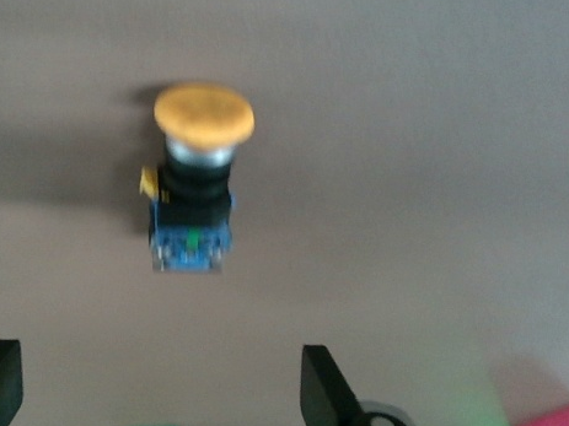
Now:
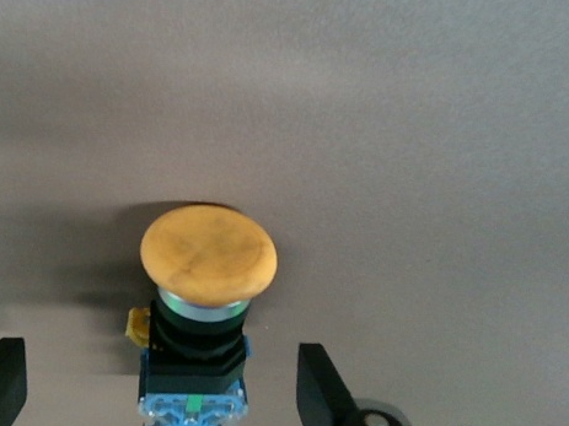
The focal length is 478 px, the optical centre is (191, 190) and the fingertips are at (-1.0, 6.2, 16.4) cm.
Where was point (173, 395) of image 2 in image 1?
[177, 230]
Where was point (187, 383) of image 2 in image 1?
[188, 220]
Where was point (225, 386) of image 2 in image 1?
[216, 220]
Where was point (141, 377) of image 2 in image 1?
[151, 223]
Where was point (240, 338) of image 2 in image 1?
[226, 189]
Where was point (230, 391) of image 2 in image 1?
[219, 224]
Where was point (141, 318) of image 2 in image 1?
[151, 175]
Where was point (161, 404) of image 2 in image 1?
[167, 240]
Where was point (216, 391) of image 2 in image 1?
[210, 224]
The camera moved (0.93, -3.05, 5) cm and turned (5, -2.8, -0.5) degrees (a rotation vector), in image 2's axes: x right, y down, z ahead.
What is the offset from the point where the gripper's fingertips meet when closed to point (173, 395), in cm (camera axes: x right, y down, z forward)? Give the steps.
Same point in image 1: (177, 230)
Lens distortion: small
Corrected for the turn = (177, 230) rotated by (-5, 2.8, 0.5) degrees = (200, 272)
Disparity in y = 272 - 395 = -123 px
Pixels from centre = 272 - 190 = 82 px
Depth = (focal length × move down - pixels from centre × move ahead) / disparity = (478 × (-3.05) - 82 × 5) / (-123) = (-1457.9 - 410) / (-123) = -1867.9 / (-123) = 15.2 cm
Right of the camera = (x - centre x) × depth / focal length = (173 - 191) × 15.2 / 478 = -0.6 cm
Down from the camera = (y - centre y) × depth / focal length = (395 - 190) × 15.2 / 478 = 6.5 cm
From the fingertips = (right, down, depth) - fingertips = (-0.6, 6.5, 15.2) - (-1.0, 6.2, 16.4) = (0.4, 0.3, -1.2) cm
Between the fingers? yes
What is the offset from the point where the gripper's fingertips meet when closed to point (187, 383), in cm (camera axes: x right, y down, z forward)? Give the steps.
Same point in image 1: (188, 220)
Lens distortion: small
Corrected for the turn = (188, 220) rotated by (-5, 2.8, 0.5) degrees = (211, 262)
Disparity in y = 262 - 383 = -121 px
Pixels from centre = 262 - 190 = 72 px
Depth = (focal length × move down - pixels from centre × move ahead) / disparity = (478 × (-3.05) - 72 × 5) / (-121) = (-1457.9 - 360) / (-121) = -1817.9 / (-121) = 15.0 cm
Right of the camera = (x - centre x) × depth / focal length = (187 - 191) × 15.0 / 478 = -0.1 cm
Down from the camera = (y - centre y) × depth / focal length = (383 - 190) × 15.0 / 478 = 6.1 cm
From the fingertips = (right, down, depth) - fingertips = (-0.1, 6.1, 15.0) - (-1.0, 6.2, 16.4) = (0.9, -0.1, -1.4) cm
Between the fingers? yes
